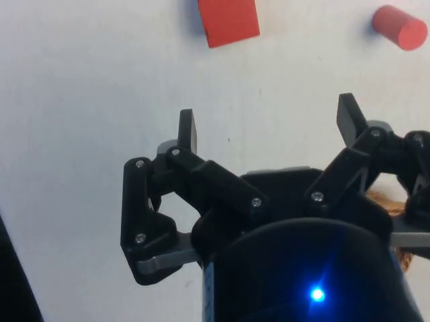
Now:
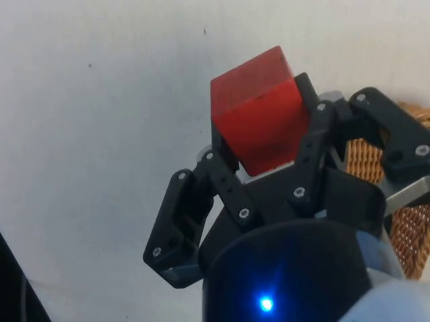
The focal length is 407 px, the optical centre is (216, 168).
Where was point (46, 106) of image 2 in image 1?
[94, 194]
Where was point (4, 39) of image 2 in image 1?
[70, 145]
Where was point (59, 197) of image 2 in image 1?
[91, 264]
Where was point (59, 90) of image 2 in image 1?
[108, 182]
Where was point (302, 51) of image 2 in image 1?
[299, 157]
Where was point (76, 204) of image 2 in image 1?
[105, 270]
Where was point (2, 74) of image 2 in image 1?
[62, 171]
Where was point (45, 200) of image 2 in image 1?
[78, 267]
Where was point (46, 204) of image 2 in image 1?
[78, 271]
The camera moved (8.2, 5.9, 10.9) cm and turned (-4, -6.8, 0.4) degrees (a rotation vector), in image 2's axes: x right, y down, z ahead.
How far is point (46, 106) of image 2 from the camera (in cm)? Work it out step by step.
Same point in image 1: (94, 194)
Lens distortion: small
With the camera's turn undone = (94, 194) rotated by (4, 6.8, -0.4) degrees = (145, 166)
Shift in x = 145 - 46 = 99 px
Pixels from centre = 145 - 216 = -71 px
Depth = (focal length * move right - pixels from centre * move ahead) / shift = (407 * 8.2 - (-71) * 10.9) / 99 = (3337.4 - (-773.9)) / 99 = 4111.3 / 99 = 41.5 cm
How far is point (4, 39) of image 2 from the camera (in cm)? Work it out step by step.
Same point in image 1: (70, 145)
Lens distortion: small
With the camera's turn undone = (70, 145) rotated by (4, 6.8, -0.4) degrees = (122, 118)
Shift in x = 122 - 4 = 118 px
Pixels from centre = 122 - 216 = -94 px
Depth = (focal length * move right - pixels from centre * move ahead) / shift = (407 * 8.2 - (-94) * 10.9) / 118 = (3337.4 - (-1024.6)) / 118 = 4362 / 118 = 37.0 cm
